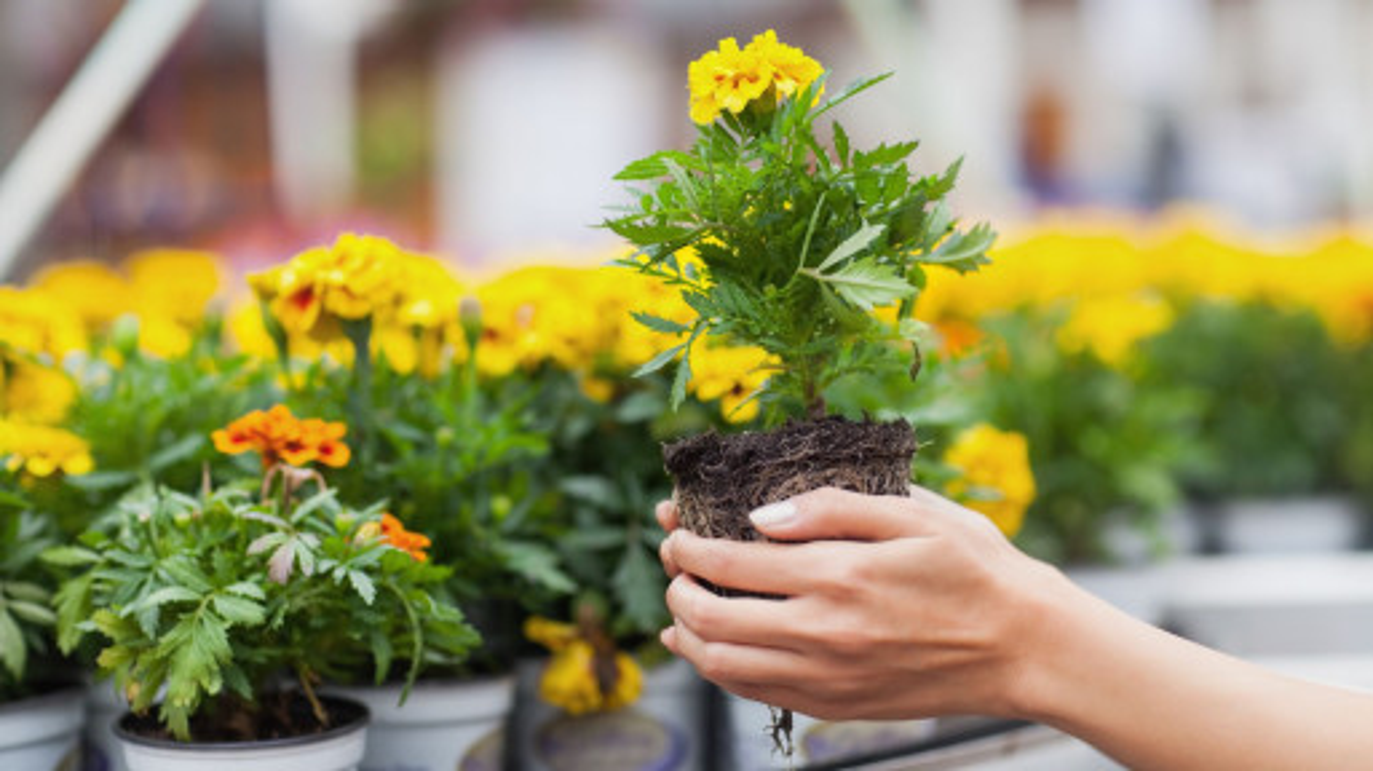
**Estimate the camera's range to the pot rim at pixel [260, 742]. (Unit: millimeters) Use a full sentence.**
The z-distance from the camera to the pot rim at pixel [260, 742] is 852 millimetres.

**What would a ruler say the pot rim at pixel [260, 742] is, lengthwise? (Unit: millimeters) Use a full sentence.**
The estimated length of the pot rim at pixel [260, 742] is 105 millimetres.

